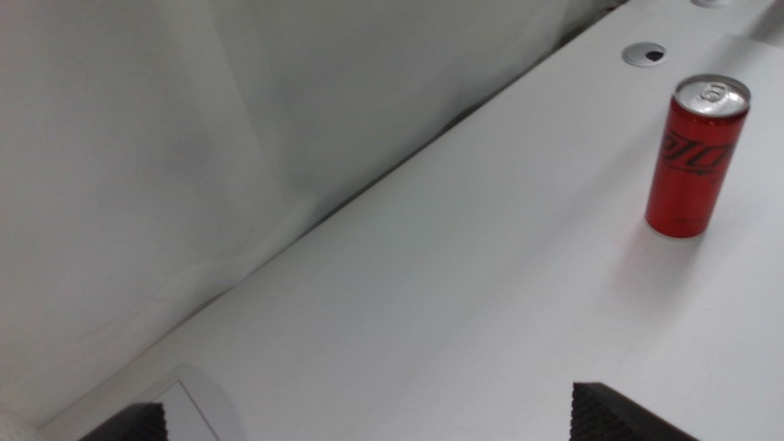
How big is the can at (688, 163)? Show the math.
True size ~ 13.3 cm
Endpoints: (663, 234), (719, 76)
Size in pixels = sqrt((719 - 663)**2 + (234 - 76)**2) = 168 px
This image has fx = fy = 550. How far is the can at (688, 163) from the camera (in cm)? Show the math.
Distance = focal length * true size / size in pixels = 550 * 13.3 / 168 = 43.5 cm
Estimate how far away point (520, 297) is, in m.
0.465
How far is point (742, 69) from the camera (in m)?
0.583
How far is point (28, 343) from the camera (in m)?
0.423
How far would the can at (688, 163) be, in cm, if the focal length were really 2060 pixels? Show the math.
Distance = focal length * true size / size in pixels = 2060 * 13.3 / 168 = 163.1 cm
